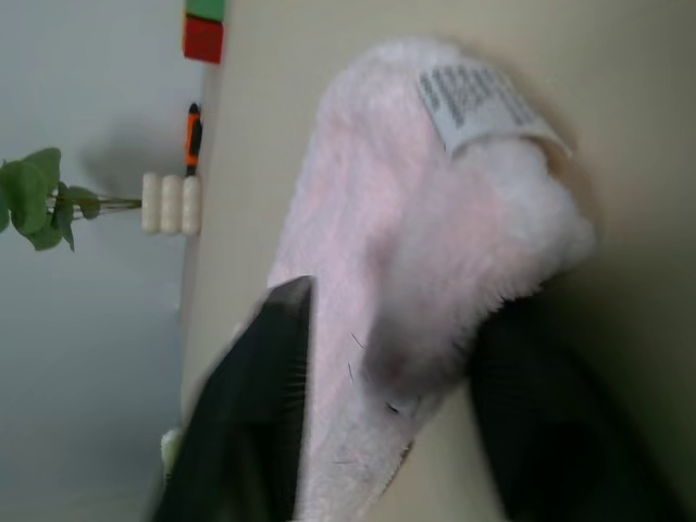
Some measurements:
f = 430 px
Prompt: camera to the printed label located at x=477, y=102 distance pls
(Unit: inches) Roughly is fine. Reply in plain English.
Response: Measured from the camera, the printed label located at x=477, y=102 is 3 inches away.

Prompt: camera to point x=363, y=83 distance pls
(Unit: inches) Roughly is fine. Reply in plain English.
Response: Measured from the camera, point x=363, y=83 is 4 inches away.

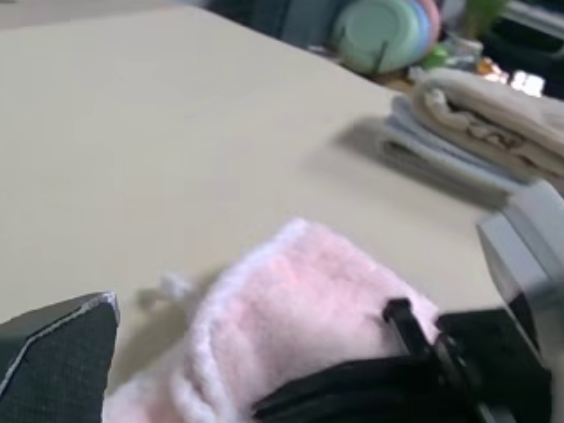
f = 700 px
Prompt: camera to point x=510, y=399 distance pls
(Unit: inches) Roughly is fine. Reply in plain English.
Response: Measured from the camera, point x=510, y=399 is 10 inches away.

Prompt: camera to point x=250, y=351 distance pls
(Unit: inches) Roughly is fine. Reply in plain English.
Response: Measured from the camera, point x=250, y=351 is 10 inches away.

